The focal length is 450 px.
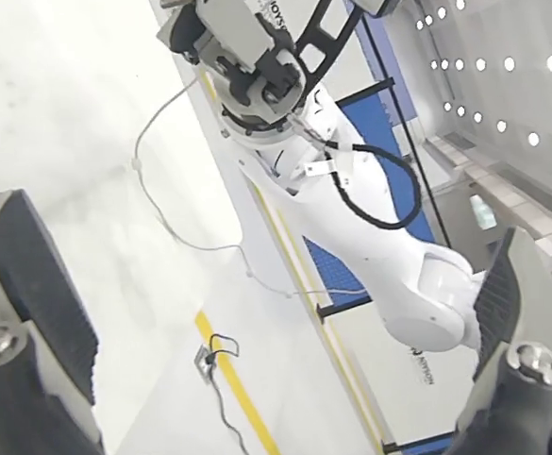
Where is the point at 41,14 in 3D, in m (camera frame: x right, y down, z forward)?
(-0.212, -0.191, 0.394)

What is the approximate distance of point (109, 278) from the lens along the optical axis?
384 mm

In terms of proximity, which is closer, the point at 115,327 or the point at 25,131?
the point at 25,131

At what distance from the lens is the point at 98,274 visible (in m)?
0.371

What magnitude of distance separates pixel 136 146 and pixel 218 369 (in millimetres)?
1853

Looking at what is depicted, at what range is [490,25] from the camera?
6.842m

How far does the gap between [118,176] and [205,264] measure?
0.188 metres

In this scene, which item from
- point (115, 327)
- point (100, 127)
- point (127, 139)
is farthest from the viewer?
point (127, 139)

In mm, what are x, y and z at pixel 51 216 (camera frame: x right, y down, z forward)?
(-167, -8, 336)

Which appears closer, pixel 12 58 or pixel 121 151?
pixel 12 58

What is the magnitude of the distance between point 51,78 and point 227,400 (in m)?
2.023

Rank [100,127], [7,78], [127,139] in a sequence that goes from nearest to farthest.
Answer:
[7,78]
[100,127]
[127,139]

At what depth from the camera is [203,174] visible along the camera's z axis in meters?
0.679

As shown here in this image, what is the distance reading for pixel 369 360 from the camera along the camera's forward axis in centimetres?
364.7

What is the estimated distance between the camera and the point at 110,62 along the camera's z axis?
19.42 inches

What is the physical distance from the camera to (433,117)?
7.179 m

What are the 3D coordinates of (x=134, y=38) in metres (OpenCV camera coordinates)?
(-0.183, -0.245, 0.573)

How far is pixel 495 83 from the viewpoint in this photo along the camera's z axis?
22.674 feet

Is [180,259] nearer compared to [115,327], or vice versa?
[115,327]

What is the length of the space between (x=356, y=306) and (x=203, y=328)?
160.7 centimetres

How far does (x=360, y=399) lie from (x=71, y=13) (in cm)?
390.0

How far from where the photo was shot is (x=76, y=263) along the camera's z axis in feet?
1.139

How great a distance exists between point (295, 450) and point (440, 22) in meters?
6.560
